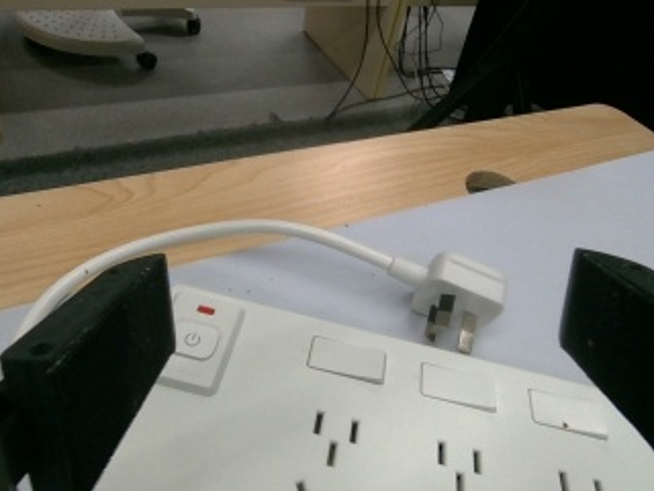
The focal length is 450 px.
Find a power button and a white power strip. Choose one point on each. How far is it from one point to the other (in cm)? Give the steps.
Power button: at (195, 334), depth ≈ 16.6 cm
White power strip: at (301, 404), depth ≈ 15.8 cm
Offset across the image ≈ 4.6 cm
Depth offset = 16.6 - 15.8 = 0.8 cm
Distance = √(offset across the image² + depth offset²) = √(4.6² + 0.8²) = 4.7 cm
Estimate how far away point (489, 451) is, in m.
0.157
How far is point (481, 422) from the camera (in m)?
0.164
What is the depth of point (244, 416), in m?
0.152
